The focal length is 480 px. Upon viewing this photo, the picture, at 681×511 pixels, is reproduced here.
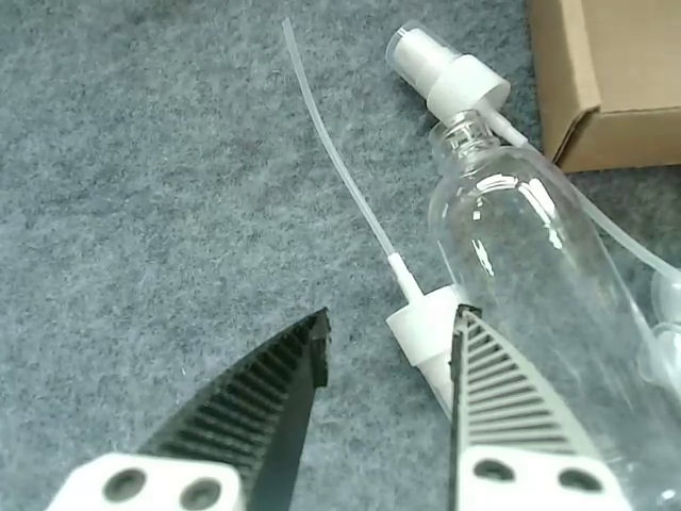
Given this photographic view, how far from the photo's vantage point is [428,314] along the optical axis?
14.1 cm

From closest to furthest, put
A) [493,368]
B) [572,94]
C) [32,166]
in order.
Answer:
1. [493,368]
2. [572,94]
3. [32,166]

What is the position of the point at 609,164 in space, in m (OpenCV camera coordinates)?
(0.084, -0.028, 0.151)

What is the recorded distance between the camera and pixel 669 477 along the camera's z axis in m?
0.13

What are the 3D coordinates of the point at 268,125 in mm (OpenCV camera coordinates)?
(-28, -51, 187)

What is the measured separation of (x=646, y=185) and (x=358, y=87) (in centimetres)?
10.4

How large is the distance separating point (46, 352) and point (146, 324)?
0.04 m

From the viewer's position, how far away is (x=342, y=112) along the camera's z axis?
18.2 centimetres

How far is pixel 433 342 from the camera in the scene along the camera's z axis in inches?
5.48

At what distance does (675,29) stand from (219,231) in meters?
0.17

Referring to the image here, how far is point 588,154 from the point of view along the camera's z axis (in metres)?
0.14

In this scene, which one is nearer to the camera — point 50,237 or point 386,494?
point 386,494

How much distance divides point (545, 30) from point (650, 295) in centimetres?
8.8

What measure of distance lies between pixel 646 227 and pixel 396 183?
0.08 m

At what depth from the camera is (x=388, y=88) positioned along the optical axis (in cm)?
18.0

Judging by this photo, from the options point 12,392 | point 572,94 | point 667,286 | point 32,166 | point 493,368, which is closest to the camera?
point 493,368

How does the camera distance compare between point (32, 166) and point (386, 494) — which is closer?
point (386, 494)

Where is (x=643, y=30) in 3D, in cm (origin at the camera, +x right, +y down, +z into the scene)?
(10.4, -7.7, 16.4)

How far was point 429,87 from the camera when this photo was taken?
0.16 meters

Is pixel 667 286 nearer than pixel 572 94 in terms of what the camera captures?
No

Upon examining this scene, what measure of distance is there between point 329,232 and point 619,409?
0.10m

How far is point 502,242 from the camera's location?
13.3cm

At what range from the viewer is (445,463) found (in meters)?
0.15
